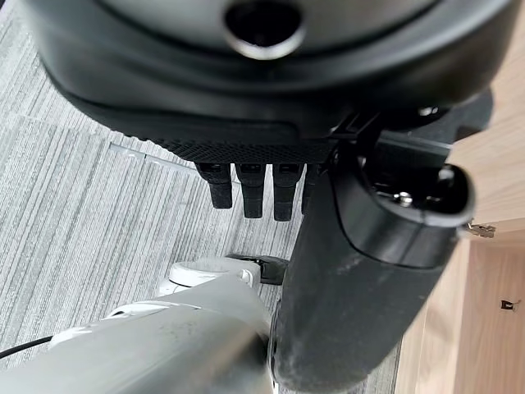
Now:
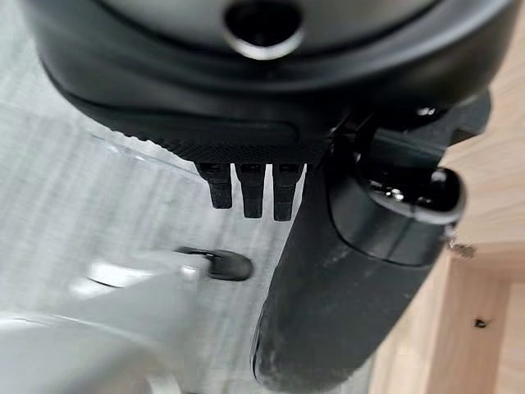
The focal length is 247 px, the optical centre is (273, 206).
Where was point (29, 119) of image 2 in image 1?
[54, 133]
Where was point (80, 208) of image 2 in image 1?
[106, 213]
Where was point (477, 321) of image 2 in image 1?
[504, 302]
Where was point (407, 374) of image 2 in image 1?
[434, 359]
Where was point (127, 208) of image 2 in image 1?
[149, 211]
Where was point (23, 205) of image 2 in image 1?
[53, 214]
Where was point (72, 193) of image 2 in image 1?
[98, 199]
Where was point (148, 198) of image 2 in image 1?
[168, 199]
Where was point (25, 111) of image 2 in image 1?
[49, 126]
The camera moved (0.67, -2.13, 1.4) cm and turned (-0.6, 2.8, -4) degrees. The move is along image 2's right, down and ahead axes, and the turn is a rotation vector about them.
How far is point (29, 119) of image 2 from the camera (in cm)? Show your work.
Match in image 1: (54, 133)
Lens distortion: small
Without the rotation = (54, 133) rotated by (0.6, -2.8, 4) degrees = (37, 110)
Disparity in y = 110 − 119 = -9 px, too small to triangulate
Depth by eye ≈ 51.6 cm
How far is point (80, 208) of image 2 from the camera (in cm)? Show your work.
Match in image 1: (106, 213)
Lens distortion: small
Without the rotation = (106, 213) rotated by (0.6, -2.8, 4) degrees = (88, 198)
Disparity in y = 198 − 208 = -10 px
Pixels from centre = 198 − 206 = -8 px
Depth = (focal length × move down − pixels from centre × move ahead) / disparity = (247 × (-2.13) − (-8) × 1.4) / (-10) = (-526.11 − (-11.2)) / (-10) = -514.91 / (-10) = 51.5 cm
